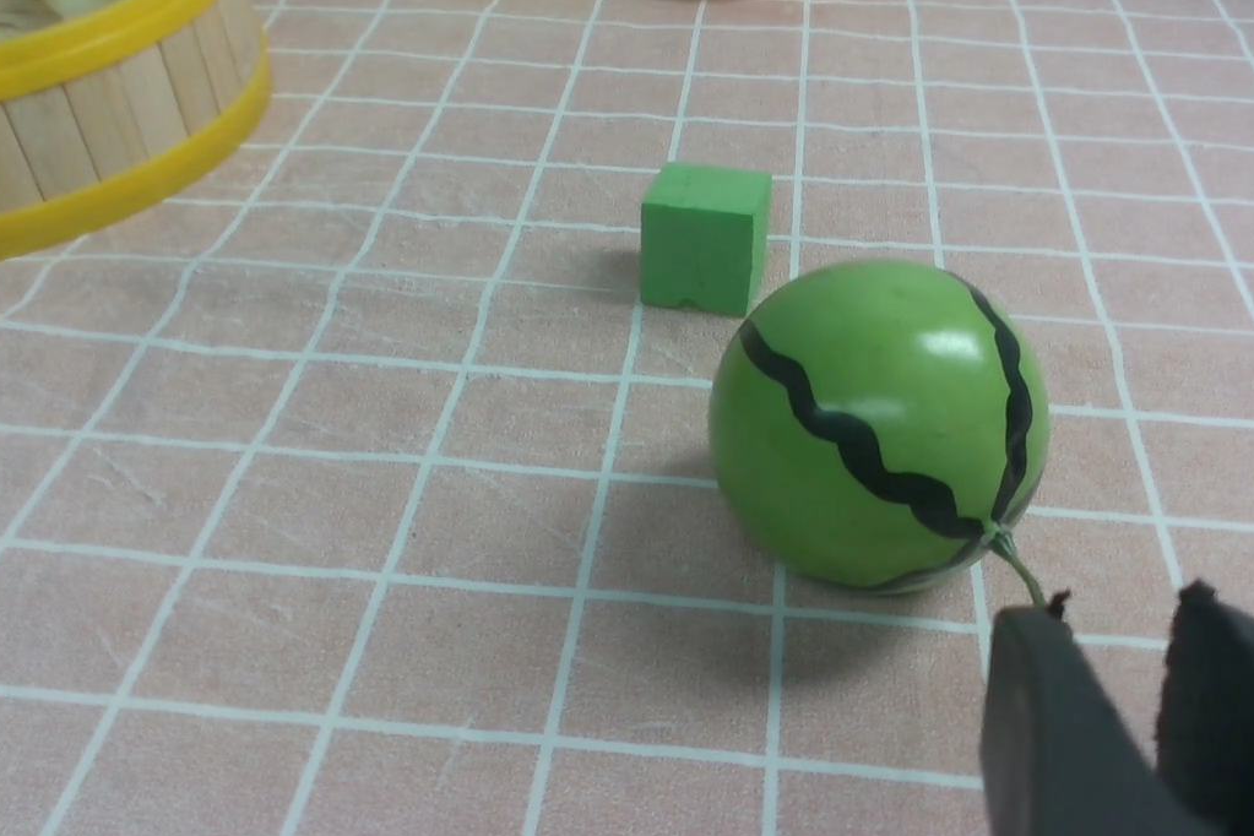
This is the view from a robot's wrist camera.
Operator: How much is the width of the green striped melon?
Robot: 7 cm
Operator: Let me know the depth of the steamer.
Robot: 36 cm
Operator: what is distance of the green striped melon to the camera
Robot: 22 cm
